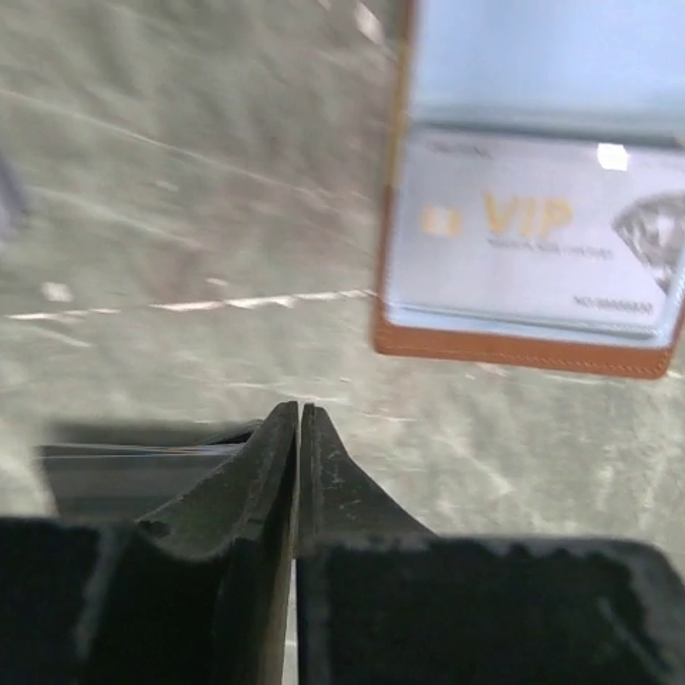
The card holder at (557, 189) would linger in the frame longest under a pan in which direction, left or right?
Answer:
right
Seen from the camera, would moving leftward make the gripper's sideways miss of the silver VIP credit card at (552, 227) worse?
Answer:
yes
